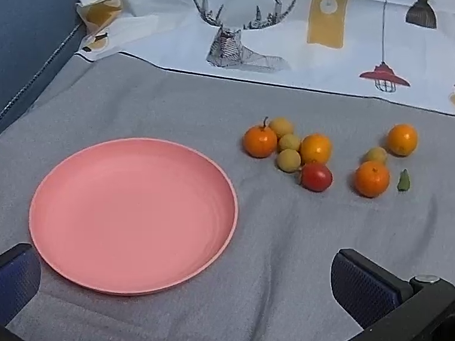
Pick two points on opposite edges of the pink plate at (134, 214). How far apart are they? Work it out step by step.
True size ≈ 20.0 cm
Opposite edges: (28, 216), (237, 216)
Size in the image = 237 − 28 = 209 px
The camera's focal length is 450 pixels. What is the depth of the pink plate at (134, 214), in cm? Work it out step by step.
Distance from the camera = focal length × true size / size in the image = 450 × 20.0 / 209 = 43.1 cm
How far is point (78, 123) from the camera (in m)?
0.542
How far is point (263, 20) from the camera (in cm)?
71.6
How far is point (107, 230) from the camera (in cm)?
41.8
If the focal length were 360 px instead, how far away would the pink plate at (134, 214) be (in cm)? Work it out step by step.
Distance from the camera = focal length × true size / size in the image = 360 × 20.0 / 209 = 34.4 cm
